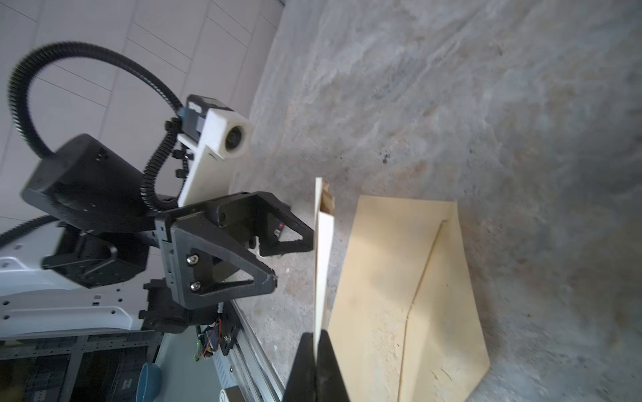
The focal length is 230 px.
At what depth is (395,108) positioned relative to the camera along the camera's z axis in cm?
28.4

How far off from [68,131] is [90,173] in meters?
0.55

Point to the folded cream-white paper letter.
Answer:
(323, 250)

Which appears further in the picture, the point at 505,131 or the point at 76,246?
the point at 76,246

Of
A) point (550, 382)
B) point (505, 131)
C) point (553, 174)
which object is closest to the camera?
point (550, 382)

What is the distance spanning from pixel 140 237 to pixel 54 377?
228.1cm

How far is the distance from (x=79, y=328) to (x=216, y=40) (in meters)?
0.69

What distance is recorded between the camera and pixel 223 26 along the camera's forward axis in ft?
2.07

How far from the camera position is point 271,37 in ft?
2.31

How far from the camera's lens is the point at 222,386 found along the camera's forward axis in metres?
0.43

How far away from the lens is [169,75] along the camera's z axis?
597 mm

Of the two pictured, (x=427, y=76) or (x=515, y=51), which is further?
(x=427, y=76)

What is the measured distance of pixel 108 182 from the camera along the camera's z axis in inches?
7.41

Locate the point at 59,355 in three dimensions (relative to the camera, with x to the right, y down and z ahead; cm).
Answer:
(-171.8, 88.2, 153.2)

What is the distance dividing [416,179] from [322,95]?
25.2cm

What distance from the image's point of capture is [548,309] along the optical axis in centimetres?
15.4

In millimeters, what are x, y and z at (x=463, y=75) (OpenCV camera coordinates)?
(158, -135, 230)

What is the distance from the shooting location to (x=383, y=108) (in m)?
0.30
